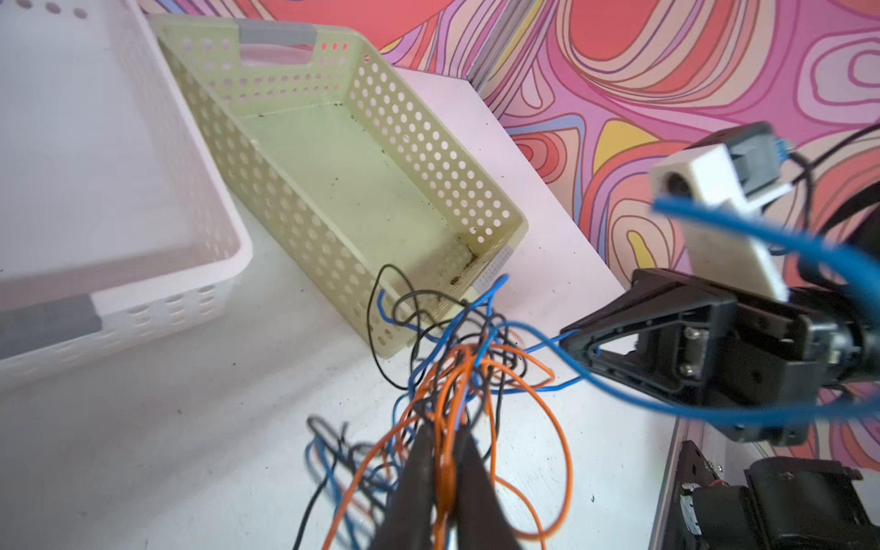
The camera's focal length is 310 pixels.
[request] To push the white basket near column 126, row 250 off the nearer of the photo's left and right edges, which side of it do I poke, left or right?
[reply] right
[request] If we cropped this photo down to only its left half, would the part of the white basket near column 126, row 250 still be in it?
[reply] yes
